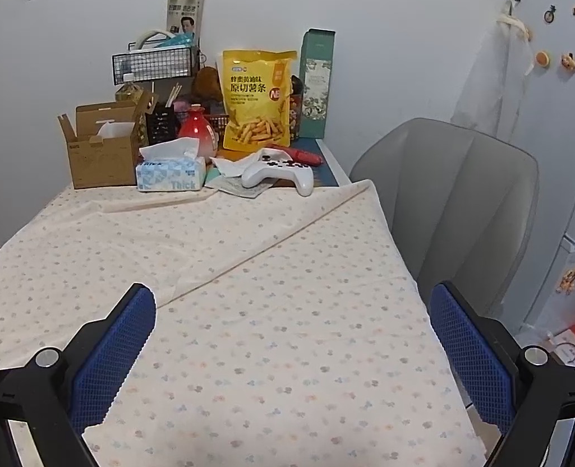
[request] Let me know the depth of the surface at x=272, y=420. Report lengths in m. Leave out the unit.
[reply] 0.299
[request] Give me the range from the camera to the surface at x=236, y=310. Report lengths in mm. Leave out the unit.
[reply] 427
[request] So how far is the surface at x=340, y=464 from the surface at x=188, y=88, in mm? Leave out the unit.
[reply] 1043
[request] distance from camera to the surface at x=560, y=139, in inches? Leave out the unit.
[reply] 33.1
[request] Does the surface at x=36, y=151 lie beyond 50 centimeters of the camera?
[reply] Yes.
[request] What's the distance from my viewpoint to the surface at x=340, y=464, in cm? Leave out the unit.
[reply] 25.7
